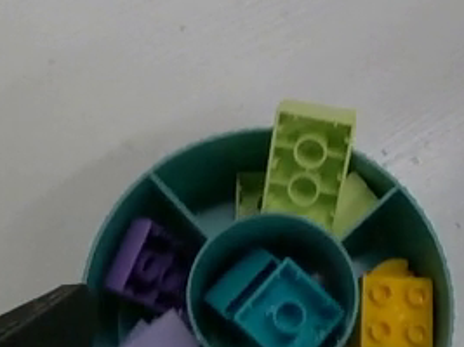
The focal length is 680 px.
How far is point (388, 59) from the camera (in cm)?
40.6
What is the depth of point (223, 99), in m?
0.39
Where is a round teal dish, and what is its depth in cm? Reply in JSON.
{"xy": [181, 210], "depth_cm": 27.7}
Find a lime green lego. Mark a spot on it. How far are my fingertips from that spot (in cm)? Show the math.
Where the fingertips would meet: pixel (289, 299), depth ≈ 14.9 cm
Lime green lego: pixel (313, 136), depth ≈ 27.2 cm
Ahead = object depth - fingertip depth = 27.2 - 14.9 = 12.3 cm
Right of the fingertips ≈ 0.5 cm
Down from the fingertips ≈ -5.2 cm
Straight-line distance = √(ahead² + right² + down²) = √(12.3² + 0.5² + (-5.2)²) = 13.4 cm
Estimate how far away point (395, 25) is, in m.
0.41
